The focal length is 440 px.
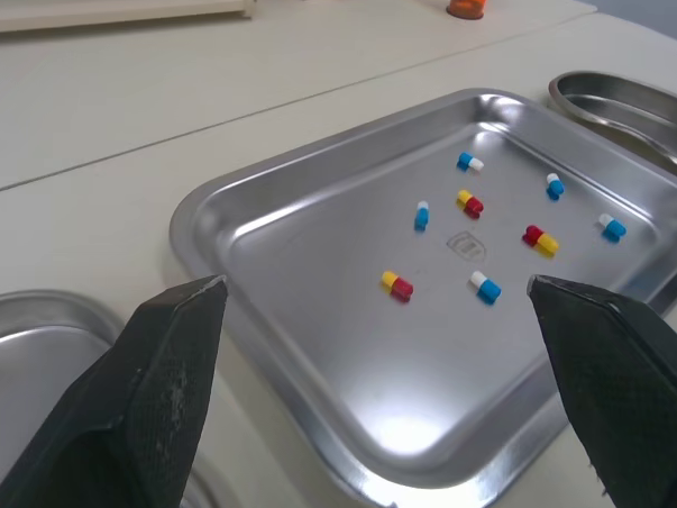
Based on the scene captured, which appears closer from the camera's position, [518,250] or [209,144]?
[518,250]

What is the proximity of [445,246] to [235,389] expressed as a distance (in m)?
0.144

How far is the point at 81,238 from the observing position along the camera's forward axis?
0.240 meters

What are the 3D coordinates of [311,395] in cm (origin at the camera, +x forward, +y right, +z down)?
(17.0, -1.0, 5.4)

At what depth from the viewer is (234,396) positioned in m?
0.189

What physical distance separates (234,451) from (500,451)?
0.102 meters

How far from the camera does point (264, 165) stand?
26.1cm

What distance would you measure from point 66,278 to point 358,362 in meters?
0.151

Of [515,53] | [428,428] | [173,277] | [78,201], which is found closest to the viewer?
[428,428]

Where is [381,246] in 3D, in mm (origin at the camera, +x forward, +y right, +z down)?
(259, 25, -4)

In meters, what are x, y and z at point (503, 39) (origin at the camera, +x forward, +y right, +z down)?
(0.505, 0.191, -0.247)

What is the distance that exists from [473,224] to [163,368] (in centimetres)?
24.3

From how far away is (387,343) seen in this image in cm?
21.6

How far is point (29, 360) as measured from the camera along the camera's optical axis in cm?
18.9

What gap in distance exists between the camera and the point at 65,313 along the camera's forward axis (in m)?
0.194

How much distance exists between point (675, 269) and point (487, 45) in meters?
0.344

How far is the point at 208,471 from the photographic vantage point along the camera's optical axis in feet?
0.548

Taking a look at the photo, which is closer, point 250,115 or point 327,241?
point 327,241

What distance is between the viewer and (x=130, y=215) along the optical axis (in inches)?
10.03

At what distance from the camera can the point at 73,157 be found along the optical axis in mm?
287

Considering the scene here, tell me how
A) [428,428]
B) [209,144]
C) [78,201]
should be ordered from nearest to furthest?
[428,428] < [78,201] < [209,144]

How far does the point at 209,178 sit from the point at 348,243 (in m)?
0.100

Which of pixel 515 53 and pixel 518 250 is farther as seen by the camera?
pixel 515 53
